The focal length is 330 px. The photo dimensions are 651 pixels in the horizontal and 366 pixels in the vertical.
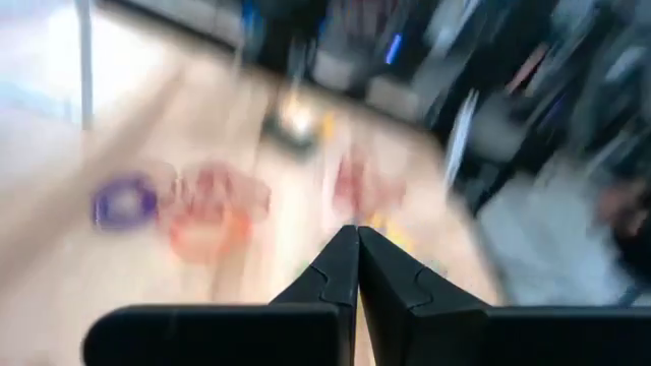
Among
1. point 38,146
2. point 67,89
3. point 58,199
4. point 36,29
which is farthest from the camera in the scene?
point 36,29

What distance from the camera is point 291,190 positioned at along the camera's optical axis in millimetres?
389

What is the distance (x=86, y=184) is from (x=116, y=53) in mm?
262

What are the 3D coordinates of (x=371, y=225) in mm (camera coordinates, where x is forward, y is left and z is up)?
(402, -53, -48)

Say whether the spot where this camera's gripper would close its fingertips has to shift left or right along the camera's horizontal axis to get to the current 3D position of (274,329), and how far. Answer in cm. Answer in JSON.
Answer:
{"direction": "left", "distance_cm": 1.6}

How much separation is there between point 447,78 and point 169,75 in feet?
1.63

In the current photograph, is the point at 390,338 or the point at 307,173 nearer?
the point at 390,338

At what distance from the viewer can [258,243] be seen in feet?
1.02

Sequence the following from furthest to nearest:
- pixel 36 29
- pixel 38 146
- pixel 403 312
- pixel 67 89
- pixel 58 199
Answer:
pixel 36 29 > pixel 67 89 > pixel 38 146 > pixel 58 199 > pixel 403 312

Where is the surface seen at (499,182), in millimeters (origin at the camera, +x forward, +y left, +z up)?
(735, -385, 8)

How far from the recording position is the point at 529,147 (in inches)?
28.08

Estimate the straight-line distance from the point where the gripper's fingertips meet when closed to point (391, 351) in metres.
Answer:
0.04

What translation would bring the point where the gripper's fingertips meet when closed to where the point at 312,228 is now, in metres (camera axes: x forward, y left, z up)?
(0.247, 0.027, -0.027)

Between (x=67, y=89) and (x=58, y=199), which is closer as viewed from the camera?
(x=58, y=199)

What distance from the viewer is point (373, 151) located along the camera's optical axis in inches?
21.63

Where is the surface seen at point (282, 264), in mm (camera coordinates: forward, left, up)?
(305, 43, -73)

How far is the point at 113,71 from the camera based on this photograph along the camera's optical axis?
16.38 inches

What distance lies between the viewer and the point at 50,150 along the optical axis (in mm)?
291

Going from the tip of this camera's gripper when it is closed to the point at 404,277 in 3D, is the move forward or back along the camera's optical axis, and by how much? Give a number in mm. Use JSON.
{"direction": "back", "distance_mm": 40}

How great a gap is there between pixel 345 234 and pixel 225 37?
0.62 meters

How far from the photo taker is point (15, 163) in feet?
0.88

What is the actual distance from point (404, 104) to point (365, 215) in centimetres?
34.8

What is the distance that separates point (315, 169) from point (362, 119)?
0.755 feet

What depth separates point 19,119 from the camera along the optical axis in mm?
302

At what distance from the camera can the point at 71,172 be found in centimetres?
28.4

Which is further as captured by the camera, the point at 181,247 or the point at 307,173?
the point at 307,173

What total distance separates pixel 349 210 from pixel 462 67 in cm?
38.0
